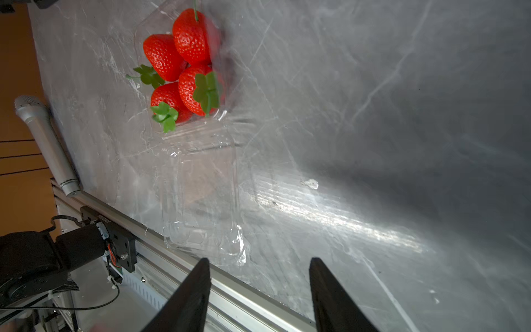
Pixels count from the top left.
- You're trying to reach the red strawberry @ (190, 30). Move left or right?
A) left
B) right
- A
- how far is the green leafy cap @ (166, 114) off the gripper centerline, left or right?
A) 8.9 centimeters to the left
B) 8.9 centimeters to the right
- A
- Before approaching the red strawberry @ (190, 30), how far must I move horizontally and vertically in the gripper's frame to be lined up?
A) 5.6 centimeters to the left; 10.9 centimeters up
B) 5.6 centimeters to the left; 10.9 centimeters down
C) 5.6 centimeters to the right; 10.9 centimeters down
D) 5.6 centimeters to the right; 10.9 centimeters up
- A
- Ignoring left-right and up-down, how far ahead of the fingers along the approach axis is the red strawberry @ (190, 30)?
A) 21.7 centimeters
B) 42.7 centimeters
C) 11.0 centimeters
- C
